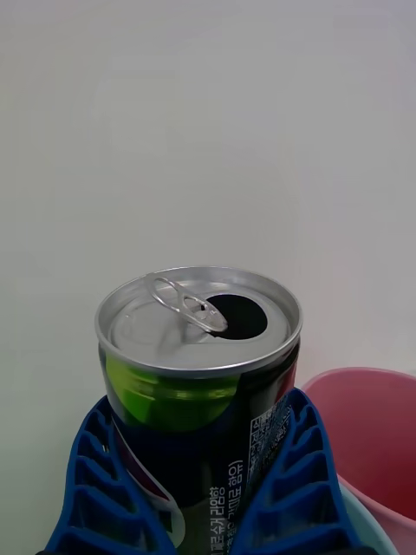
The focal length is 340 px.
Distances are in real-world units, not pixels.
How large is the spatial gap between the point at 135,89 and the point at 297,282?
0.832ft

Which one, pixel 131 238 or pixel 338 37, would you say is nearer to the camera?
pixel 131 238

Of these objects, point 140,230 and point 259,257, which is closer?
point 140,230

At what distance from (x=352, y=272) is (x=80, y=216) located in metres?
0.35

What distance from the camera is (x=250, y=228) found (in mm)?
330

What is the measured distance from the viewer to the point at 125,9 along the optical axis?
0.765 ft

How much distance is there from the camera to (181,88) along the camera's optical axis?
0.26 m

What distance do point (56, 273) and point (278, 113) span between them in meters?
0.24

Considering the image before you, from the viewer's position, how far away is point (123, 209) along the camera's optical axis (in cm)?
26.0

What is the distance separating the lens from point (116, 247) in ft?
0.87

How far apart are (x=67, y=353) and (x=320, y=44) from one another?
1.176ft

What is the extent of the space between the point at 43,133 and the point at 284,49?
0.729ft

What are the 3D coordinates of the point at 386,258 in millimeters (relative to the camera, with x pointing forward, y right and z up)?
(475, 252, 29)

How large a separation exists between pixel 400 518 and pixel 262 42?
35.6 centimetres

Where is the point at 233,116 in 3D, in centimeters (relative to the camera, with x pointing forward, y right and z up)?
(29.0, 2.3, 13.9)

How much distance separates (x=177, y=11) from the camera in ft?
0.82

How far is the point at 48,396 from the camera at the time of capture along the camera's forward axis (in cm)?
26.5

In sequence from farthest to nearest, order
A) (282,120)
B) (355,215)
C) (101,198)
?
(355,215) → (282,120) → (101,198)

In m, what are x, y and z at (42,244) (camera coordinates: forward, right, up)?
(0.236, -0.115, 0.025)

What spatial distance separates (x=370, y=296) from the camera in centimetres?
47.5

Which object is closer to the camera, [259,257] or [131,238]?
[131,238]

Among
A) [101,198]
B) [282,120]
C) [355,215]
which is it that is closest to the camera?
[101,198]

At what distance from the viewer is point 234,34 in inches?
10.81
